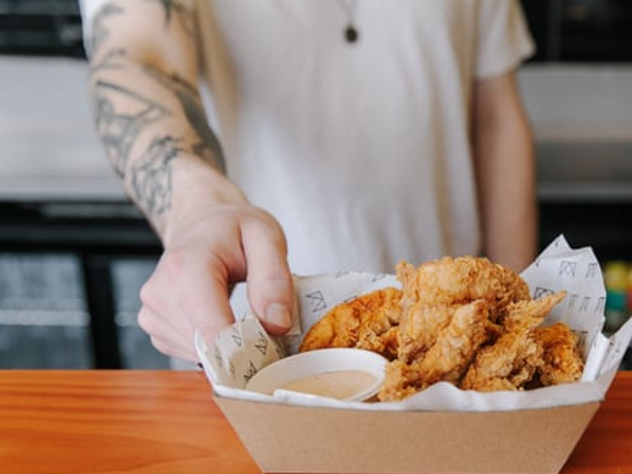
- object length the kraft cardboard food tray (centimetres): 19.4
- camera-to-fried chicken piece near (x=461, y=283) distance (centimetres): 70.3
